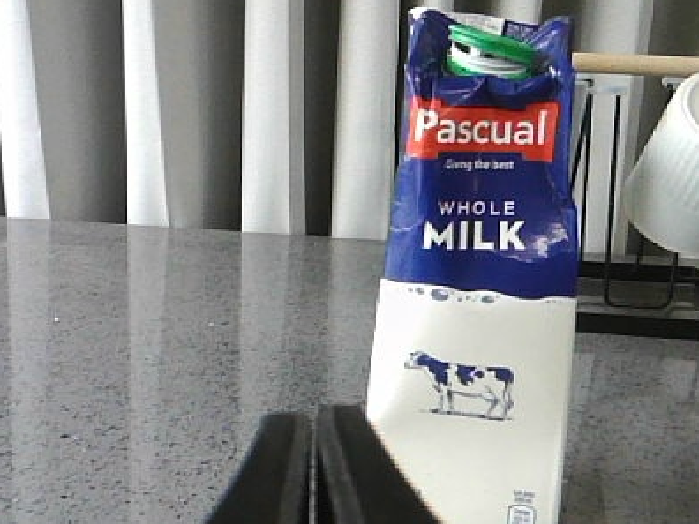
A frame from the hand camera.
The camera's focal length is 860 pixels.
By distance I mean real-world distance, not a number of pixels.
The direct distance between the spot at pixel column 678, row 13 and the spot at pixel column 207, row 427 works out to 553 mm.
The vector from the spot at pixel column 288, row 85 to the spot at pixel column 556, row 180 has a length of 480 mm.
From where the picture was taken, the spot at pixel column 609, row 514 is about 367 mm away.
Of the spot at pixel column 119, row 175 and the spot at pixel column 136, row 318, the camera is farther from the spot at pixel column 119, row 175.
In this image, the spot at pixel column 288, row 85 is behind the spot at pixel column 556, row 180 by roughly 447 mm.
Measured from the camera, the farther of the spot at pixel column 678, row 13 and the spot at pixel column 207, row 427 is the spot at pixel column 678, row 13.
